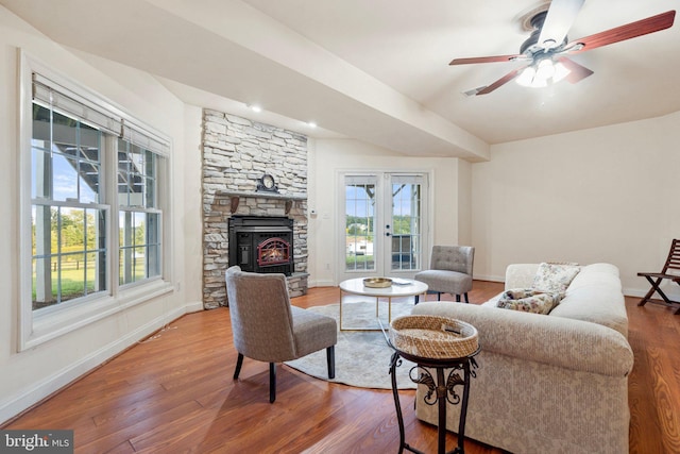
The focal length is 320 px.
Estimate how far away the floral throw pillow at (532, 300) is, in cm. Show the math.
Edge pixels: (501, 296), (558, 304)
Real size ~ 33.6 cm
Apparent size = sqrt((558 - 501)**2 + (304 - 296)**2) = 58 px
Depth = focal length * real size / apparent size = 320 * 33.6 / 58 = 185.4 cm
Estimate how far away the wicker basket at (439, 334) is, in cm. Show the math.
Edge pixels: (389, 333), (479, 341)
Real size ~ 39.4 cm
Apparent size = sqrt((479 - 389)**2 + (341 - 333)**2) = 90 px
Depth = focal length * real size / apparent size = 320 * 39.4 / 90 = 140.1 cm
